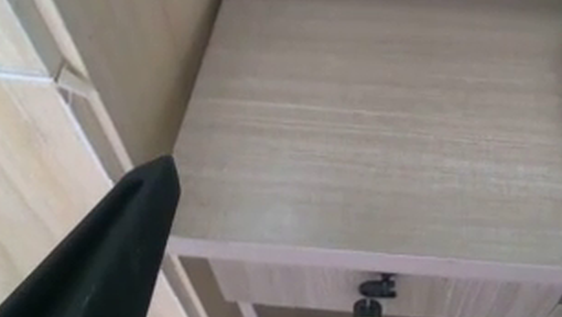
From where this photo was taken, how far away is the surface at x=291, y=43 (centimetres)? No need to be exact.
55
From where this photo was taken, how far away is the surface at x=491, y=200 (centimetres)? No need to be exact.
44
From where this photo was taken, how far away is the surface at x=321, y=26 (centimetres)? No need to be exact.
57
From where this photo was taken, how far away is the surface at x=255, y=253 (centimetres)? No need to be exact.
44
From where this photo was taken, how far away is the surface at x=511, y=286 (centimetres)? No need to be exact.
46
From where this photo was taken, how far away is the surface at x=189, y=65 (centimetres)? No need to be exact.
56
